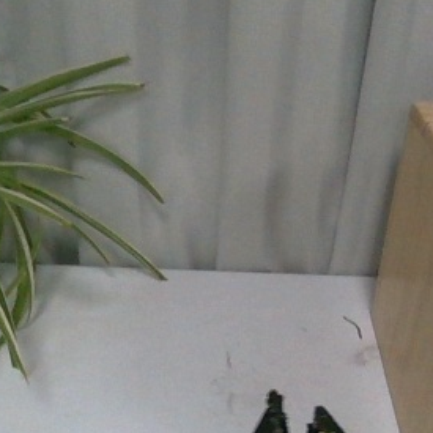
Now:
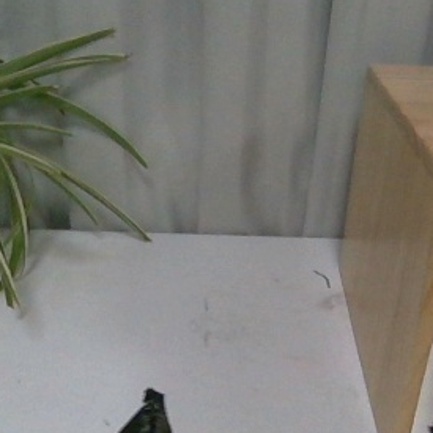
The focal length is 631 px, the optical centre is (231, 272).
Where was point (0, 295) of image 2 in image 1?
[3, 350]
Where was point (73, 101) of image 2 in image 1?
[83, 133]
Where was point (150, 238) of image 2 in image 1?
[165, 276]
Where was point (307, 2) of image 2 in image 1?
[344, 28]
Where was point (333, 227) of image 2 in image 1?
[363, 264]
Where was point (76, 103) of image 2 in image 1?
[86, 135]
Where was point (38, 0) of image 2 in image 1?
[45, 23]
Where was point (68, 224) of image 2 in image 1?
[77, 259]
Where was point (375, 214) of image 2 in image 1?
[422, 277]
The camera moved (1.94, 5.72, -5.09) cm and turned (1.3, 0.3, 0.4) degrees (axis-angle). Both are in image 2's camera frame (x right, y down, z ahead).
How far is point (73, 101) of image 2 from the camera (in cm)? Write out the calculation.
Same point in image 1: (83, 133)
Lens distortion: small
With the camera's turn undone = (83, 133) rotated by (-1.3, -0.3, -0.4) degrees = (79, 149)
Disparity in y = 149 − 101 = 48 px
Pixels from centre = 149 − 272 = -123 px
Depth = (focal length × move down − pixels from centre × move ahead) / disparity = (631 × 5.72 − (-123) × (-5.09)) / 48 = (3609.32 − 626.07) / 48 = 2983.25 / 48 = 62.2 cm
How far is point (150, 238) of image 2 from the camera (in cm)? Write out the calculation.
Same point in image 1: (165, 276)
Lens distortion: small
With the camera's turn undone = (165, 276) rotated by (-1.3, -0.3, -0.4) degrees = (162, 291)
Disparity in y = 291 − 238 = 53 px
Pixels from centre = 291 − 272 = 19 px
Depth = (focal length × move down − pixels from centre × move ahead) / disparity = (631 × 5.72 − 19 × (-5.09)) / 53 = (3609.32 − (-96.71)) / 53 = 3706.03 / 53 = 69.9 cm
